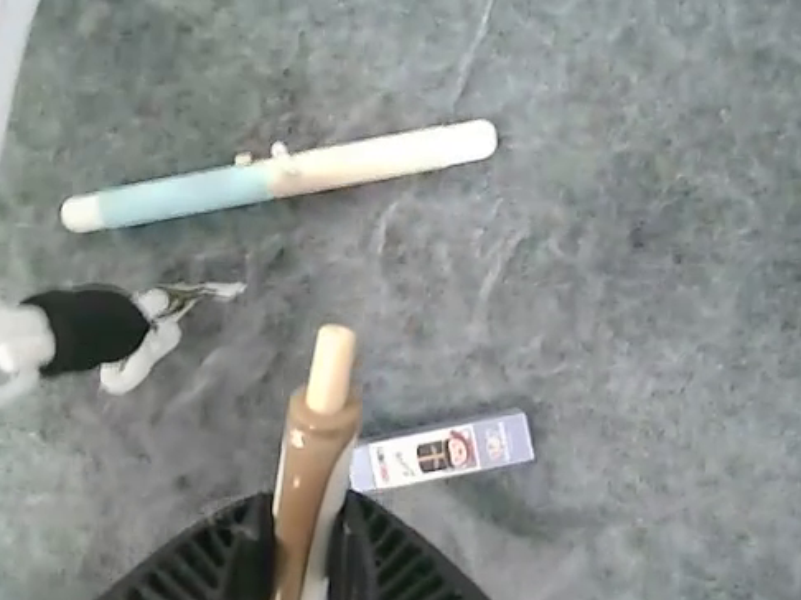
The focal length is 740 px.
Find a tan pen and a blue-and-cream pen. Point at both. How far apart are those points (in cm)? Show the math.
Tan pen: at (312, 432), depth ≈ 11.4 cm
Blue-and-cream pen: at (277, 175), depth ≈ 23.5 cm
Difference across the image ≈ 7.7 cm
Depth difference = 23.5 - 11.4 = 12.1 cm
Straight-line distance = √(difference across the image² + depth difference²) = √(7.7² + 12.1²) = 14.3 cm
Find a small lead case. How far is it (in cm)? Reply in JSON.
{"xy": [444, 449], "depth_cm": 25.1}
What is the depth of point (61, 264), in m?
0.258
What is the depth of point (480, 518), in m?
0.256
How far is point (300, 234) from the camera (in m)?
0.247
